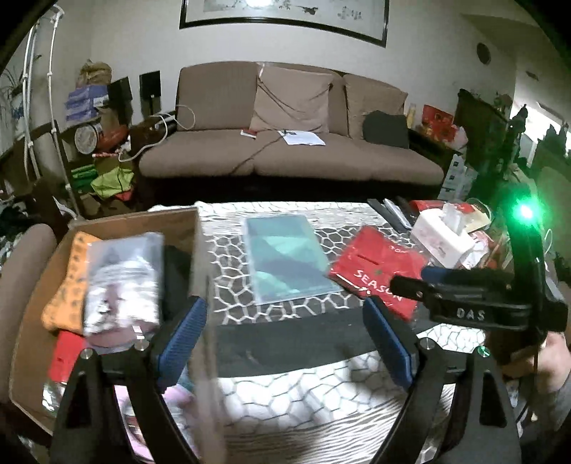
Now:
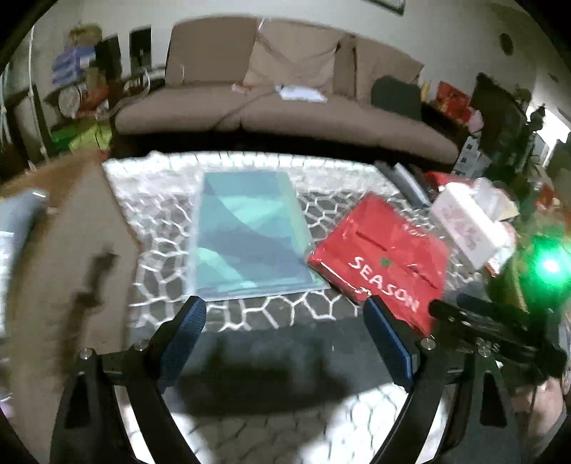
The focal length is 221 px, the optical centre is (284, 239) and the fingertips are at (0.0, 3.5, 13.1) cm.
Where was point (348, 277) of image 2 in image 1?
[354, 282]
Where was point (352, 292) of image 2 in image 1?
[357, 291]
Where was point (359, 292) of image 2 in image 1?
[361, 289]
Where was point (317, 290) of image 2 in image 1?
[335, 292]
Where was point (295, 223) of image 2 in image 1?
[316, 252]
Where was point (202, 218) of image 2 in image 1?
[254, 252]
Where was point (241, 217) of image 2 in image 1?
[281, 250]
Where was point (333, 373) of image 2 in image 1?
[350, 340]
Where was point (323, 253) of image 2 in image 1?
[338, 269]
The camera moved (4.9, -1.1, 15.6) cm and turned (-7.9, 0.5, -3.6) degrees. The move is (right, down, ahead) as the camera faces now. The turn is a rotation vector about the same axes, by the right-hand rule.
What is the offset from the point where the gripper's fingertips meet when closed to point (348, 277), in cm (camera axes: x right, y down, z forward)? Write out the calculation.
Same point in image 1: (354, 282)
Lens distortion: too large to triangulate
Depth by eye ≈ 25.3 cm
Right of the camera ≈ 7.6 cm
Down from the camera ≈ 4.5 cm
Offset = (right, down, depth) - fingertips = (7.6, 4.5, 25.3) - (0.0, 3.5, 13.1) = (7.6, 1.0, 12.2) cm
If I closed now, would that point be between the fingertips? no
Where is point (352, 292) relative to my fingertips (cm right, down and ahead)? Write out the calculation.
Same point in image 1: (357, 291)
Lens distortion: too large to triangulate
Depth by eye ≈ 24.6 cm
Right of the camera ≈ 7.9 cm
Down from the camera ≈ 6.1 cm
Offset = (right, down, depth) - fingertips = (7.9, 6.1, 24.6) - (0.0, 3.5, 13.1) = (7.9, 2.6, 11.5) cm
If I closed now, would that point be between the fingertips? no
